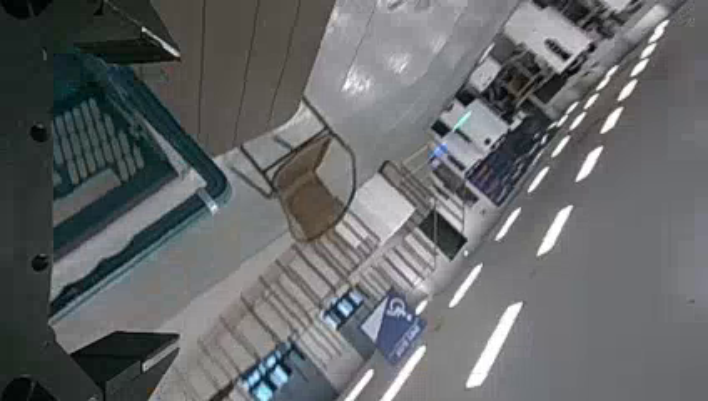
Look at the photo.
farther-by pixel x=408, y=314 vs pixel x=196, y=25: 373 cm
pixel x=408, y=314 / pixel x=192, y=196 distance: 422 cm
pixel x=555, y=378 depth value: 280 cm
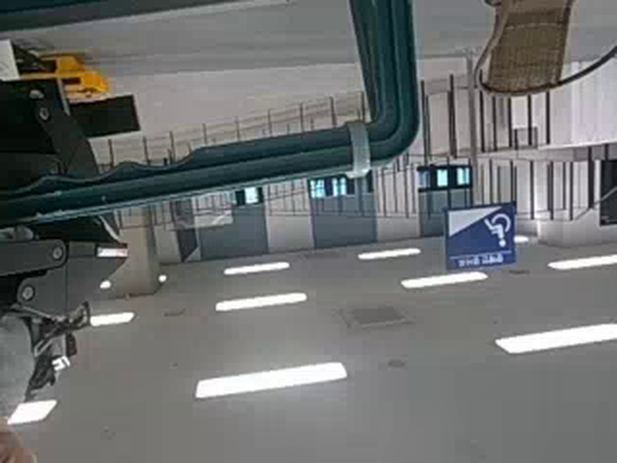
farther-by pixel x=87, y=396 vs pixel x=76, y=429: 47 cm
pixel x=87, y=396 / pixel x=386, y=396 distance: 253 cm
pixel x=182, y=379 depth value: 369 cm
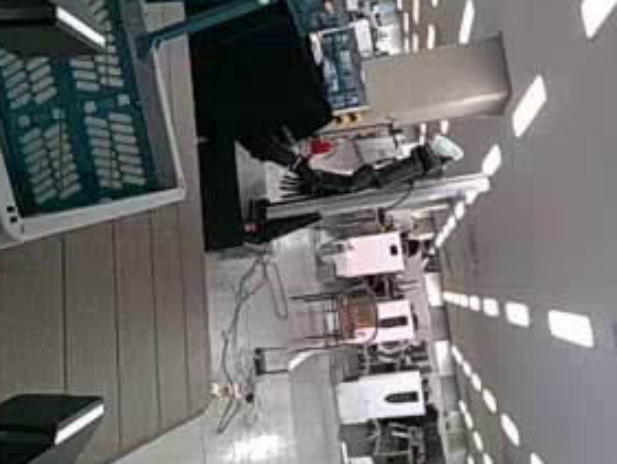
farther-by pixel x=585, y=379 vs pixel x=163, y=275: 348 cm
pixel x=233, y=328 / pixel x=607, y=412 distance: 317 cm
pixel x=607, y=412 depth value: 380 cm
